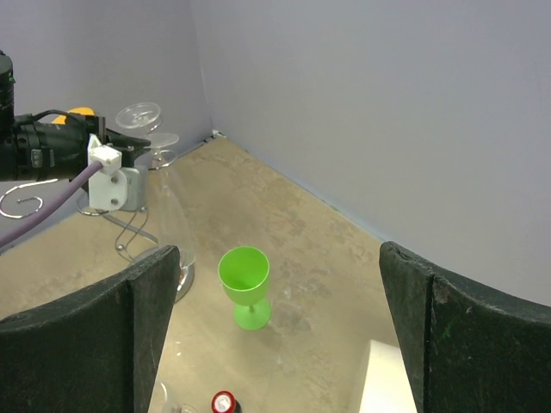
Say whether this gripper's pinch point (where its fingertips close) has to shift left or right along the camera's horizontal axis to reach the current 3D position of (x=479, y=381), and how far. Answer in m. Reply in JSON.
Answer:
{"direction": "right", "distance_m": 0.046}

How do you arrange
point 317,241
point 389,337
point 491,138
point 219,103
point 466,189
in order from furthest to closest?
point 219,103
point 317,241
point 389,337
point 466,189
point 491,138

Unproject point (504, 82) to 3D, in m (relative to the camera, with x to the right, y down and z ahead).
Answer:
(0.306, -0.176, 0.456)

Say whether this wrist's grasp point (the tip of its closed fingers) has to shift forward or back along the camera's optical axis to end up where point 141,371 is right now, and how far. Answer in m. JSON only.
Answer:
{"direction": "back", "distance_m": 0.042}

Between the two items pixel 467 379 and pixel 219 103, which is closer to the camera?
pixel 467 379

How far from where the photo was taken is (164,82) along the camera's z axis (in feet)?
2.95

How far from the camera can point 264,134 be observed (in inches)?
36.15

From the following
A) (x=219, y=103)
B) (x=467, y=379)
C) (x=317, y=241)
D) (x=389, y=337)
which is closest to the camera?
(x=467, y=379)

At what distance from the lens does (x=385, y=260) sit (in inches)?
5.64

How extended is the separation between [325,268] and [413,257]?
0.63 m

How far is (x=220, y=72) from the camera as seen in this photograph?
90.8cm

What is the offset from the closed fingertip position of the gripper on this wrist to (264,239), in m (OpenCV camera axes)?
(-0.038, 0.051, 0.640)

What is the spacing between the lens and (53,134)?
0.32 metres

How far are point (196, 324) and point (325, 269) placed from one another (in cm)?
28.7

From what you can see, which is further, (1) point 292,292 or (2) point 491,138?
(1) point 292,292

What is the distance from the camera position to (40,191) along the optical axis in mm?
810

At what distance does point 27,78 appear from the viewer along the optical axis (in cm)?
68.1

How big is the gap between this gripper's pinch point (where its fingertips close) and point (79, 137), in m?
0.29

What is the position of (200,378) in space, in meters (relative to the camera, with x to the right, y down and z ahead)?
(-0.143, 0.294, 0.591)

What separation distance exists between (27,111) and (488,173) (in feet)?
2.96

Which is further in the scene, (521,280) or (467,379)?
(521,280)

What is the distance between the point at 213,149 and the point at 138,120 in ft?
1.65

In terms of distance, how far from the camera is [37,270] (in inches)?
29.38

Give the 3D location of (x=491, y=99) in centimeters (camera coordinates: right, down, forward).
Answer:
(30.1, -16.0, 47.9)

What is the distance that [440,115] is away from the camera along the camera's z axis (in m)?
0.55

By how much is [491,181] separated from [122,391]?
598 millimetres

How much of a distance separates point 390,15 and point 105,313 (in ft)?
1.91
